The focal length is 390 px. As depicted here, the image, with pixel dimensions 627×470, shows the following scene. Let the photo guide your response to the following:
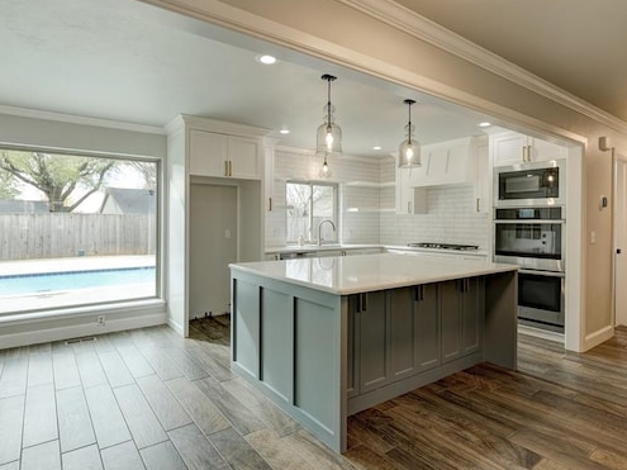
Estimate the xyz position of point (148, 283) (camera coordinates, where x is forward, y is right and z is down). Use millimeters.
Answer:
(4767, -2081, 603)

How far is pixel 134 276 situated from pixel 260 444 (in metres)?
3.11

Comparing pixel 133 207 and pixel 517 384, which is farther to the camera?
pixel 133 207

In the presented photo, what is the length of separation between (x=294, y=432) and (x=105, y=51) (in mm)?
2807

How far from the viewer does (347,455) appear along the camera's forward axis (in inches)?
88.0

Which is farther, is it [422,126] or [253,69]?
[422,126]

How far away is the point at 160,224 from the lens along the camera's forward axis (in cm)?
474

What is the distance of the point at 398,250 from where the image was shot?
245 inches

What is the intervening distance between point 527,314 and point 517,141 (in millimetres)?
1966

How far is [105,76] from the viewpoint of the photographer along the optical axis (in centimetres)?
297

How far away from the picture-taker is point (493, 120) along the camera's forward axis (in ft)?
9.38

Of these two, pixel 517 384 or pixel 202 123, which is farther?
pixel 202 123

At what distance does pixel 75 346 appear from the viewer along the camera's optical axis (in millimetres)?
3854

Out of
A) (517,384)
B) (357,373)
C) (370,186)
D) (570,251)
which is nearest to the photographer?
(357,373)

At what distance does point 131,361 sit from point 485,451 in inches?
114

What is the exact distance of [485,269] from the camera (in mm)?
3158

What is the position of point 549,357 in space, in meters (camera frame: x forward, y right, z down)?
(3.82, 2.22, 1.16)

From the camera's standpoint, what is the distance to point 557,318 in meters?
4.24

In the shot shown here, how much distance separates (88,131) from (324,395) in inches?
150

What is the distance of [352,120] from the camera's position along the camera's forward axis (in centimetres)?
435

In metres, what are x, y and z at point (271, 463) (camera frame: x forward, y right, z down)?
(2.14, -0.23, 1.25)

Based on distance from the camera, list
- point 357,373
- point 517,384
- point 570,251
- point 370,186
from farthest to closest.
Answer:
1. point 370,186
2. point 570,251
3. point 517,384
4. point 357,373

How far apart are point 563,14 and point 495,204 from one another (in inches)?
108
